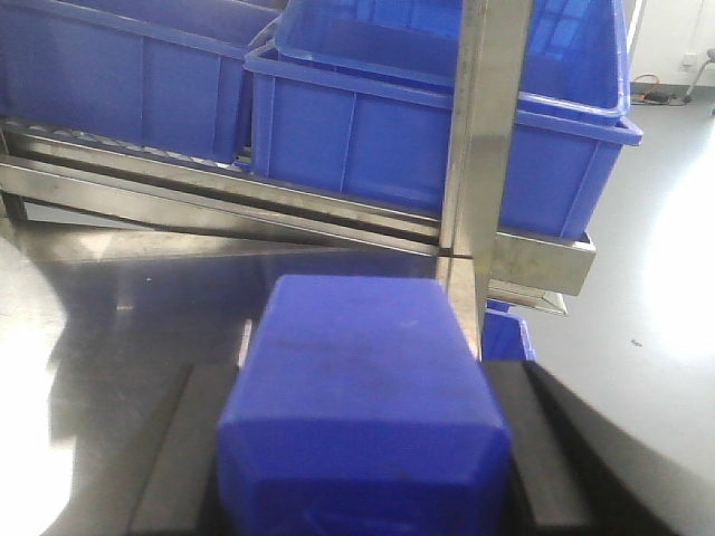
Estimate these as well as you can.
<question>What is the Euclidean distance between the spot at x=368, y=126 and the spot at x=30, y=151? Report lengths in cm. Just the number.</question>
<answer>42.8</answer>
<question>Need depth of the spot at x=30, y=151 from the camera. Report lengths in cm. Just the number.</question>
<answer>71.4</answer>
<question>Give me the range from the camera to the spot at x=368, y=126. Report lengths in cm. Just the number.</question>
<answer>67.6</answer>
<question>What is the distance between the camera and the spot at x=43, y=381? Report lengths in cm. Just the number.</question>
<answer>45.3</answer>
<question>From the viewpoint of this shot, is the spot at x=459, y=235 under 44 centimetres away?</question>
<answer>nope</answer>
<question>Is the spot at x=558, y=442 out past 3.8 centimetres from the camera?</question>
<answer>yep</answer>
